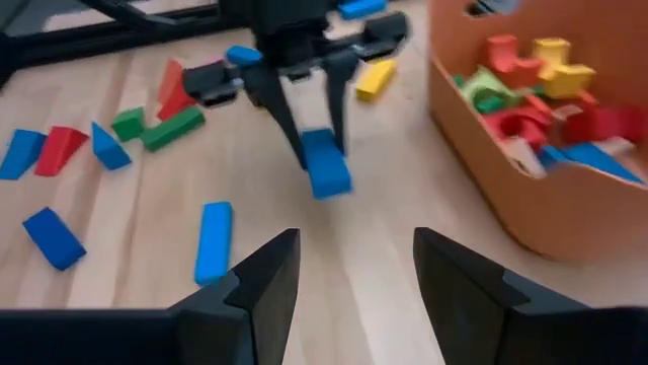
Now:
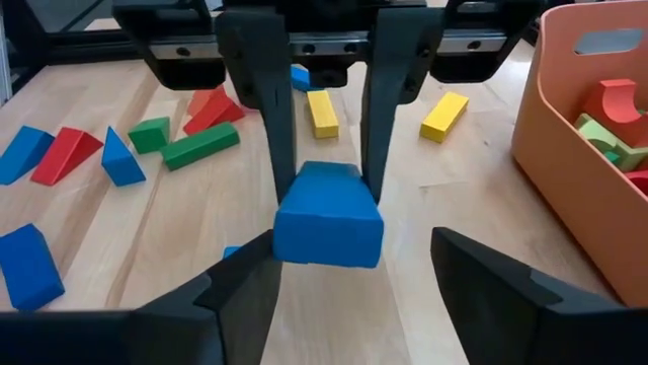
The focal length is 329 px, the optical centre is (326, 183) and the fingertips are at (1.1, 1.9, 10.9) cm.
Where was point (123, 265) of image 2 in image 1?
[127, 227]
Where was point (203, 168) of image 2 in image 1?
[178, 147]
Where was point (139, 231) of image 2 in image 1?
[135, 202]
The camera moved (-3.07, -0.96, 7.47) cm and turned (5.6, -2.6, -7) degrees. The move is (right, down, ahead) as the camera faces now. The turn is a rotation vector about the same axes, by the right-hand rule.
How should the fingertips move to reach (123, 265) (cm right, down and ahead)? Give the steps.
In image 1: (127, 227)
Lens distortion: small
Without the rotation = (127, 227) rotated by (-5.6, 2.6, 7) degrees = (138, 235)
Shift in y = 235 - 265 = -30 px
Pixels from centre = 235 - 183 = 52 px
Depth = (focal length · move down - pixels from centre · move ahead) / shift = (329 · (-0.96) - 52 · 7.47) / (-30) = (-315.84 - 388.44) / (-30) = -704.28 / (-30) = 23.5 cm
Right of the camera ≈ -14.7 cm
Down from the camera ≈ 5.9 cm
Offset = (right, down, depth) - fingertips = (-14.7, 5.9, 23.5) - (1.1, 1.9, 10.9) = (-15.8, 4.0, 12.6) cm
Between the fingers? no
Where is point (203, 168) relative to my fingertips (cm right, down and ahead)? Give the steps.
In image 1: (178, 147)
Lens distortion: small
Without the rotation = (178, 147) rotated by (-5.6, 2.6, 7) degrees = (200, 163)
Shift in y = 163 - 168 = -5 px, too small to triangulate
Depth ≈ 31.5 cm
Right of the camera = (x - centre x) · depth / focal length = (203 - 326) · 31.5 / 329 = -11.8 cm
Down from the camera = (y - centre y) · depth / focal length = (168 - 183) · 31.5 / 329 = -1.4 cm
Offset = (right, down, depth) - fingertips = (-11.8, -1.4, 31.5) - (1.1, 1.9, 10.9) = (-12.9, -3.3, 20.6) cm
Between the fingers? no
